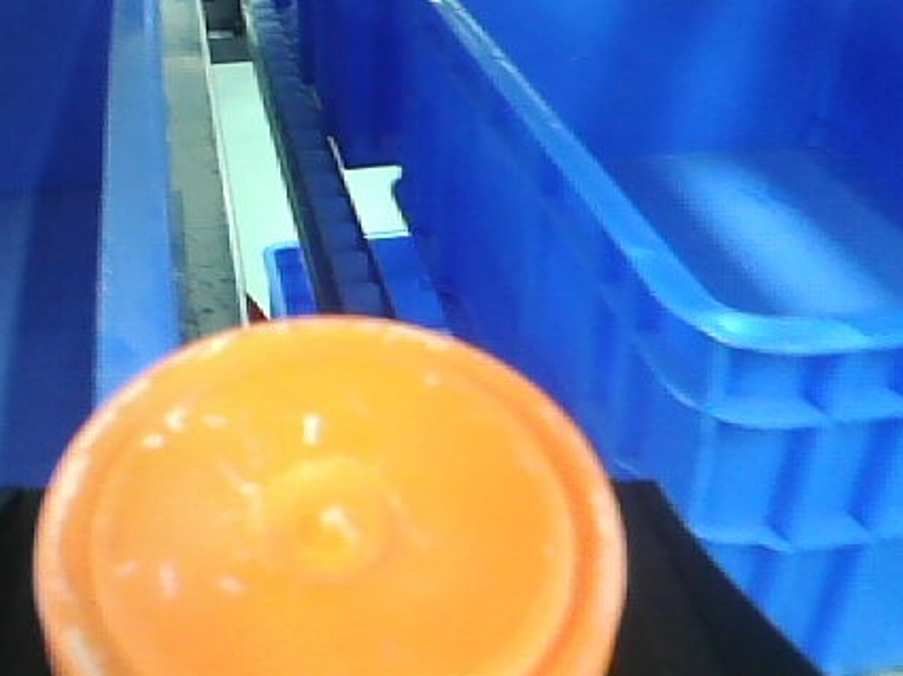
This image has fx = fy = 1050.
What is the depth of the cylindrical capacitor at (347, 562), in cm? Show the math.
True size ≈ 4.9 cm
Opposite edges: (35, 562), (625, 562)
Size in pixels = 625 - 35 = 590 px
Distance from the camera = focal length · true size / size in pixels = 1050 · 4.9 / 590 = 8.7 cm
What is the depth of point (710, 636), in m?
0.086
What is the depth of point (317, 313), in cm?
59.3
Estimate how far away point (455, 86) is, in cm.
51.2
